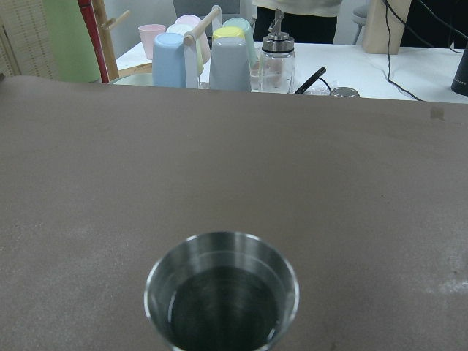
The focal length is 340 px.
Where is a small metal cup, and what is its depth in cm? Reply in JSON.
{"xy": [221, 292], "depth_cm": 12.6}
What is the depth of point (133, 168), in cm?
35.9
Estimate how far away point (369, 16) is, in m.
1.006
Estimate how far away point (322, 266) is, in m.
0.254
